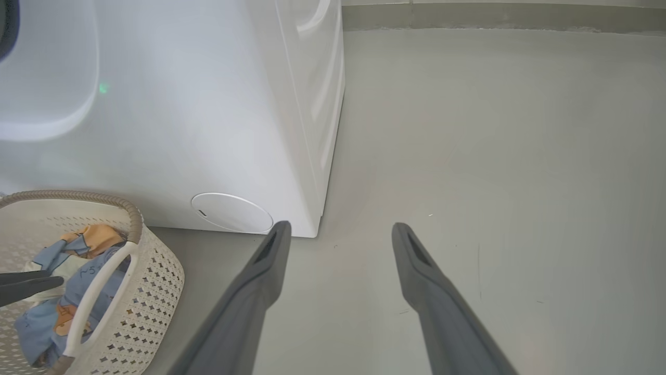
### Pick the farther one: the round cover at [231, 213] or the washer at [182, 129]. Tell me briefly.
the round cover

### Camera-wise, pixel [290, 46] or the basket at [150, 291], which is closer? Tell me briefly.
I'd say pixel [290, 46].

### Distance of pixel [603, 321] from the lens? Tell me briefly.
Roughly 0.303 m.

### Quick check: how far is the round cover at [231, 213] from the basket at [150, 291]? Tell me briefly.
I get 0.132 m.

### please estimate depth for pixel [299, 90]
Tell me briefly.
It's roughly 0.248 m from the lens.

